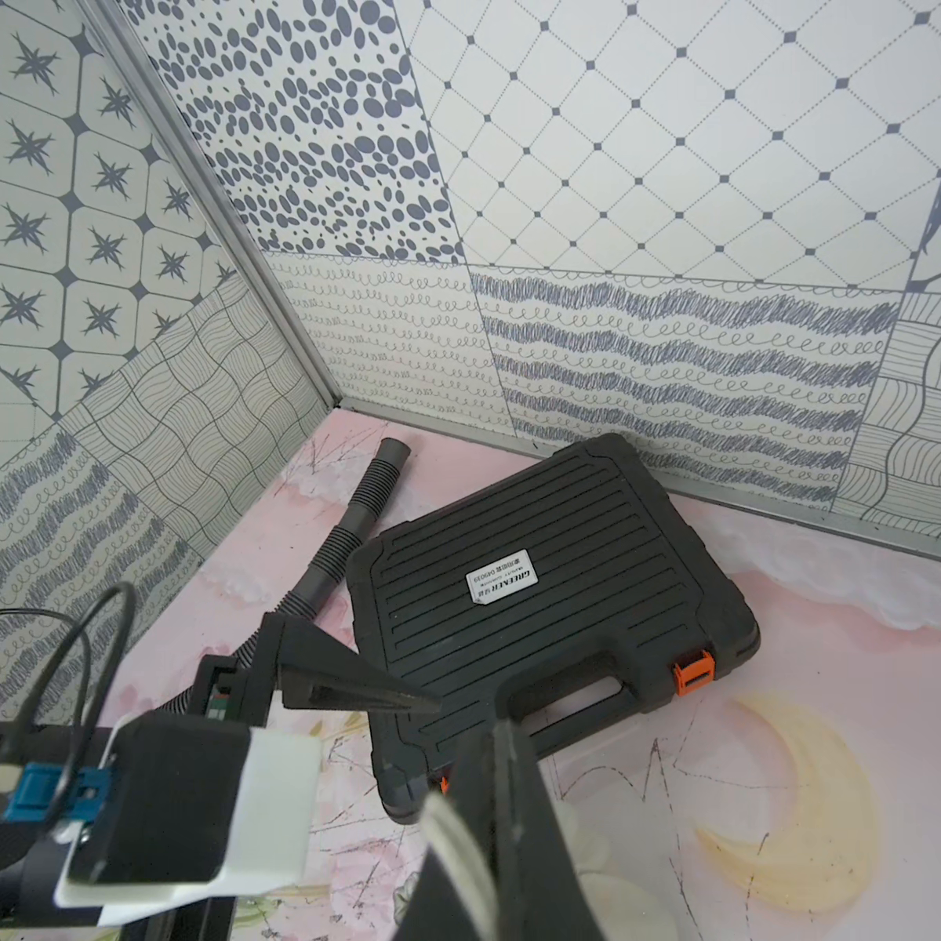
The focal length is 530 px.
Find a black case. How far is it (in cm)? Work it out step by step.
Location: (633, 602)
Edges: (470, 496), (581, 738)
Apparent span = sqrt((581 - 470)**2 + (738 - 496)**2) = 266 px
Actual span ~ 26.9 cm
Distance from the camera = focal length * actual span / apparent span = 530 * 26.9 / 266 = 53.6 cm
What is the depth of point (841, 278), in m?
0.424
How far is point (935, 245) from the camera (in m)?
0.378
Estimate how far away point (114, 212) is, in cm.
65.3
